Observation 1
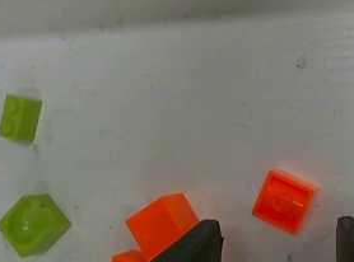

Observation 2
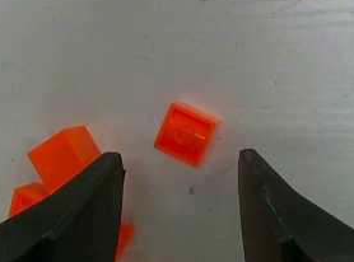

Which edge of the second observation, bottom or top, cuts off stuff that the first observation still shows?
top
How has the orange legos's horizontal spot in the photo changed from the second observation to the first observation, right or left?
right
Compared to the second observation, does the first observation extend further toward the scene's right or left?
left
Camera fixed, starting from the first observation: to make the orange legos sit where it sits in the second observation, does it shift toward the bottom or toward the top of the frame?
toward the top
